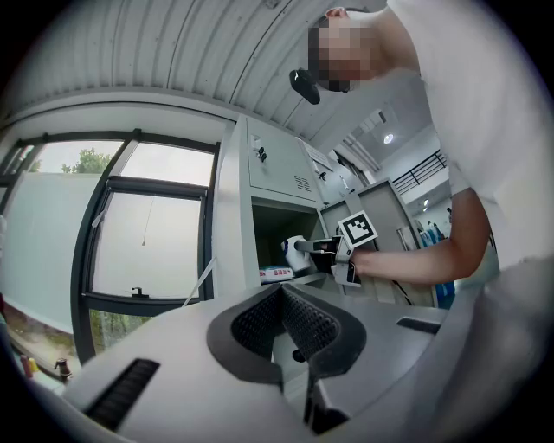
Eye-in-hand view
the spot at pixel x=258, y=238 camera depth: 717 millimeters.
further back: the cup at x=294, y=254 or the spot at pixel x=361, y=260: The cup at x=294, y=254.
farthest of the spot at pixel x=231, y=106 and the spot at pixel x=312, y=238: The spot at pixel x=231, y=106.
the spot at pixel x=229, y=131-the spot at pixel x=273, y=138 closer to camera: The spot at pixel x=273, y=138.
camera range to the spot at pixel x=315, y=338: 64 millimeters.
